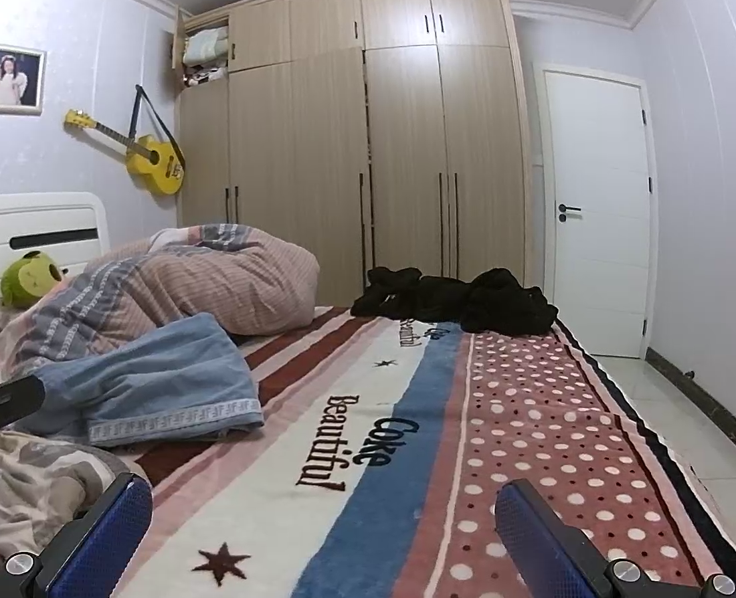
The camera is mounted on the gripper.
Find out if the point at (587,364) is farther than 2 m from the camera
no
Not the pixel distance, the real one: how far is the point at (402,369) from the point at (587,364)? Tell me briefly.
0.44 m
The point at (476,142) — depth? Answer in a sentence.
I'd estimate 2.09 m.
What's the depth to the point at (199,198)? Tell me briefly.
Estimated at 2.49 m.
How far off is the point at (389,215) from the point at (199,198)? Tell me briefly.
Around 1.24 m, point to point.
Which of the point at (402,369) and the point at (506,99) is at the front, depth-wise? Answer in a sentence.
The point at (402,369) is nearer.
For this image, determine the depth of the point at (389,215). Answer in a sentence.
The camera is 2.25 m from the point at (389,215).
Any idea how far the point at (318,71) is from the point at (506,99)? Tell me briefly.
Somewhere around 1.08 m.
